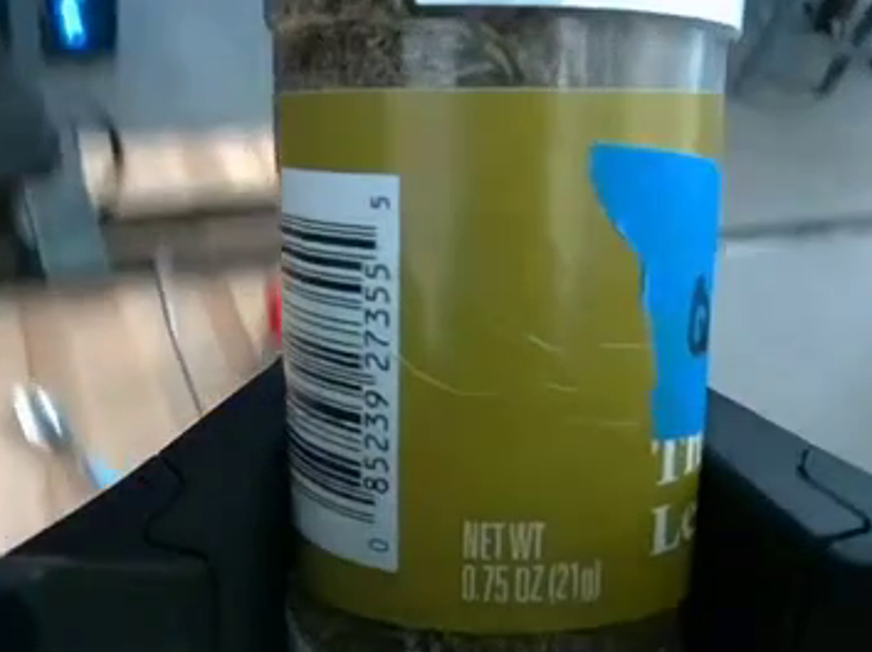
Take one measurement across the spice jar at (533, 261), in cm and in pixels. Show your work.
Physical size ~ 3.9 cm
Edge pixels: (282, 261), (715, 261)
Apparent size = 715 - 282 = 433 px
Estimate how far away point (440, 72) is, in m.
0.06
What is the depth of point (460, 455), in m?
0.07
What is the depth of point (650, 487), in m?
0.07
